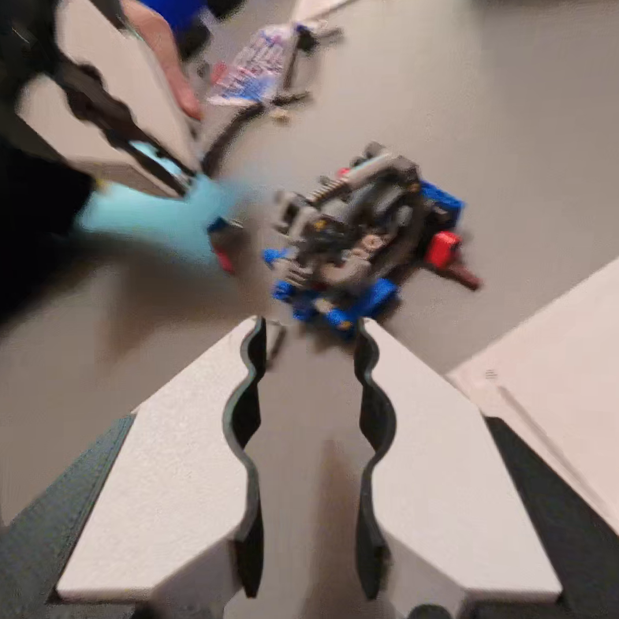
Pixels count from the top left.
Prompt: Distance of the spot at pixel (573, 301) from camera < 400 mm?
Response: Yes

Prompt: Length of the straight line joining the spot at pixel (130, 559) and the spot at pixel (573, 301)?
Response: Around 157 mm, point to point.

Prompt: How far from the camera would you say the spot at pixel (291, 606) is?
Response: Maybe 152 mm.

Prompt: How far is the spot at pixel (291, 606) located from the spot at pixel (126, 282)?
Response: Just about 251 mm.

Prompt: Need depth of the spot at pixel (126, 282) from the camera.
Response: Close to 334 mm.

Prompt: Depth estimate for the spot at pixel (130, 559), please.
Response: The spot at pixel (130, 559) sits about 62 mm away.

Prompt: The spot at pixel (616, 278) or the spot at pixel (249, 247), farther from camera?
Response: That would be the spot at pixel (249, 247).

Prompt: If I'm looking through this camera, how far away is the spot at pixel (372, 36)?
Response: Depth: 334 mm.

